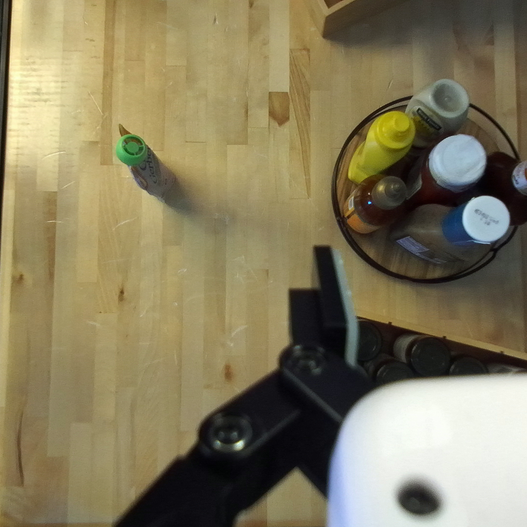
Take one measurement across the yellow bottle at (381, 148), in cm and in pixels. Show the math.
Physical size ~ 4.2 cm
Edge pixels: (365, 139), (398, 159)
Apparent size = sqrt((398 - 365)**2 + (159 - 139)**2) = 39 px
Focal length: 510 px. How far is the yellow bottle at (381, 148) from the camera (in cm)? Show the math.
Depth = focal length * physical size / apparent size = 510 * 4.2 / 39 = 54.9 cm
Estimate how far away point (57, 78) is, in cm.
69.8
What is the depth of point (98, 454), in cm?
65.9
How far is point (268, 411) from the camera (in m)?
0.108
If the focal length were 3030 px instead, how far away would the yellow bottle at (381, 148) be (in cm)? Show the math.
Depth = focal length * physical size / apparent size = 3030 * 4.2 / 39 = 326.3 cm
